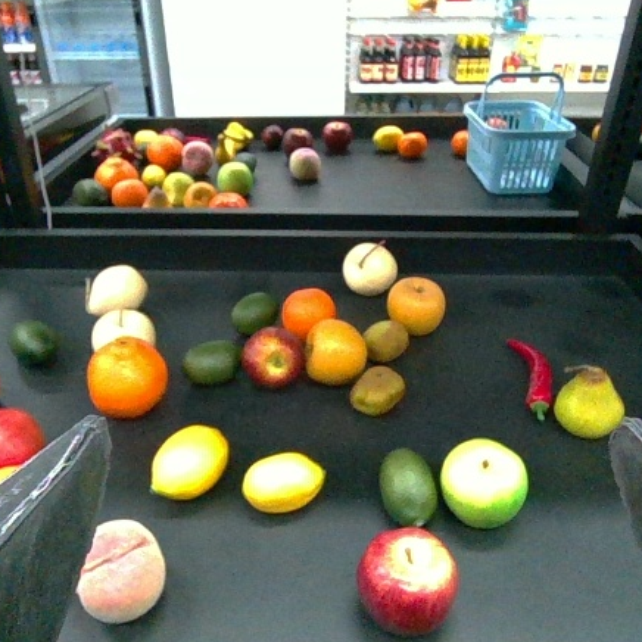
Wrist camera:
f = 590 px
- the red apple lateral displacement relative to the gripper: Right 7.1 cm
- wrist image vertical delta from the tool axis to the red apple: Down 35.2 cm
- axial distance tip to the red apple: 22.1 cm
